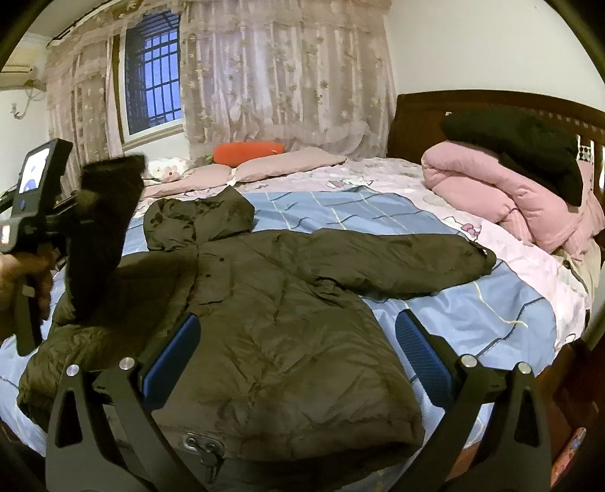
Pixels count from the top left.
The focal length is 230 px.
Give me the range from the camera to the spot near [246, 151]. (in inches)
57.6 inches
How much distance separates the camera from the blue checked bedsheet near [473, 322] (inches)?
10.8 inches
camera to the dark headboard near [416, 125] distance pls
(in inches)
54.9 inches
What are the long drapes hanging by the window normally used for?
Blocking light and giving privacy
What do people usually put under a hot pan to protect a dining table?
A trivet or heatproof mat
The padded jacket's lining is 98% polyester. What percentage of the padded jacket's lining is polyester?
98%
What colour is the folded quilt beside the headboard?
The folded quilt is pink.
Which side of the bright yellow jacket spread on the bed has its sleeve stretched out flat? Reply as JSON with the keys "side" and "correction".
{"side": "right", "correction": "The jacket is dark olive, not bright yellow."}
